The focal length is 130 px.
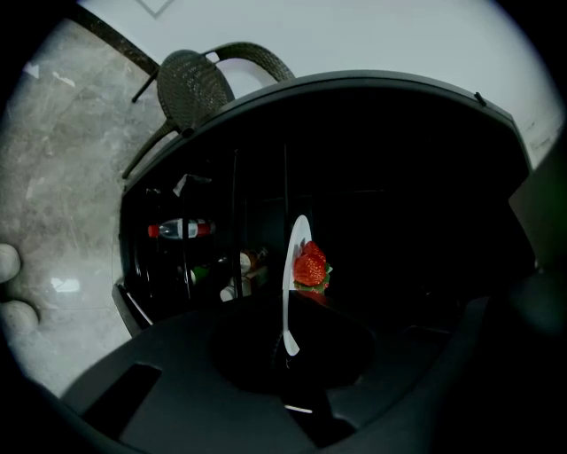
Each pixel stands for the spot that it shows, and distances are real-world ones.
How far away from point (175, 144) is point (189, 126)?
0.039 metres

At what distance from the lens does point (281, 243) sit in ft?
1.267

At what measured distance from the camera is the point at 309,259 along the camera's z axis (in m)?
0.122

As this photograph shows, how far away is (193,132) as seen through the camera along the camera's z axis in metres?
0.139

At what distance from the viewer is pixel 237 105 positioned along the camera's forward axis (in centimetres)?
11.4

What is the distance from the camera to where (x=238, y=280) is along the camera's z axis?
0.156 meters

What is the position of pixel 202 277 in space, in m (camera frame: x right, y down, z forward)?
(-0.265, 0.165, 0.377)

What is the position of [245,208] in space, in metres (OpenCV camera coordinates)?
(-0.125, -0.056, 0.419)

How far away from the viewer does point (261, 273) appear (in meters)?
0.367

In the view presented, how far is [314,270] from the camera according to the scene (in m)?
0.120

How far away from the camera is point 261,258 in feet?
1.203

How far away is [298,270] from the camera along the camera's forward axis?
4.79 inches

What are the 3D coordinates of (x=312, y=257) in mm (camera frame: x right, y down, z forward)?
(26, 30, 123)
